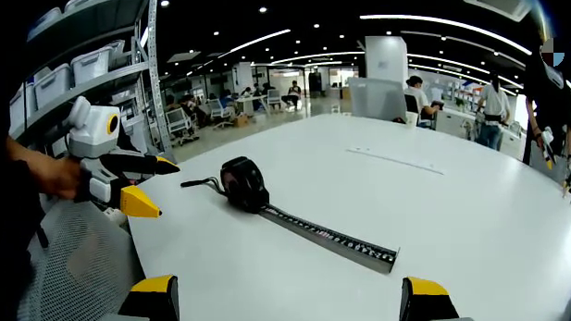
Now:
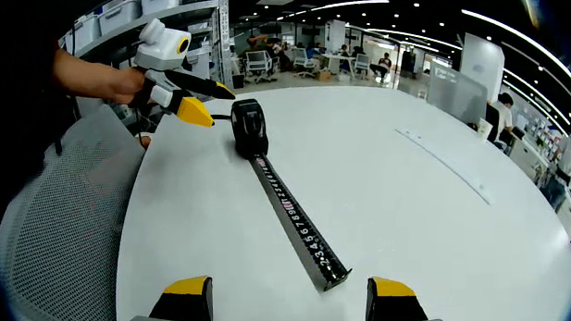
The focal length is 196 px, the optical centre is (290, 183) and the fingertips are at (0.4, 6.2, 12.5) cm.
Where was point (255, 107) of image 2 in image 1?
[252, 164]
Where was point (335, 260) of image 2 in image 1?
[384, 250]
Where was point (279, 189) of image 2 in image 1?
[306, 226]
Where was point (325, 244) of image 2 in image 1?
[370, 245]
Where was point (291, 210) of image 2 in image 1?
[329, 236]
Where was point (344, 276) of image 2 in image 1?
[395, 256]
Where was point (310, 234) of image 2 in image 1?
[355, 244]
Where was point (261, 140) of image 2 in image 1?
[262, 192]
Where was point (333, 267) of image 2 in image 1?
[386, 255]
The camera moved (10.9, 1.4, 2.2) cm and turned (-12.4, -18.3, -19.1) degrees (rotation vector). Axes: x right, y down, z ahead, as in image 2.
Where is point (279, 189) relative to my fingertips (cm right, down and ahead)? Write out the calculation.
In image 1: (306, 226)
Lens distortion: small
Corrected for the turn = (306, 226) rotated by (12.4, 18.3, 19.1) degrees = (362, 199)
Parallax in x = 362 - 279 = 83 px
Pixels from centre = 362 - 290 = 72 px
Depth = (focal length * move right - pixels from centre * move ahead) / parallax = (196 * 10.9 - 72 * 2.2) / 83 = (2136.4 - 158.4) / 83 = 1978 / 83 = 23.8 cm
Right of the camera = (x - centre x) * depth / focal length = (279 - 290) * 23.8 / 196 = -1.3 cm
Down from the camera = (y - centre y) * depth / focal length = (189 - 183) * 23.8 / 196 = 0.7 cm
Offset = (right, down, depth) - fingertips = (-1.3, 0.7, 23.8) - (0.4, 6.2, 12.5) = (-1.7, -5.5, 11.3) cm
Is that point where the fingertips would close? no
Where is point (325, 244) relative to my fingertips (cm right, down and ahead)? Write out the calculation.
In image 1: (370, 245)
Lens distortion: small
Corrected for the turn = (370, 245) rotated by (12.4, 18.3, 19.1) degrees = (424, 244)
Parallax in x = 424 - 325 = 99 px
Pixels from centre = 424 - 290 = 134 px
Depth = (focal length * move right - pixels from centre * move ahead) / parallax = (196 * 10.9 - 134 * 2.2) / 99 = (2136.4 - 294.8) / 99 = 1841.6 / 99 = 18.6 cm
Right of the camera ~ 3.4 cm
Down from the camera ~ 6.1 cm
Offset = (right, down, depth) - fingertips = (3.4, 6.1, 18.6) - (0.4, 6.2, 12.5) = (3.0, -0.1, 6.1) cm
Is that point where the fingertips would close? no
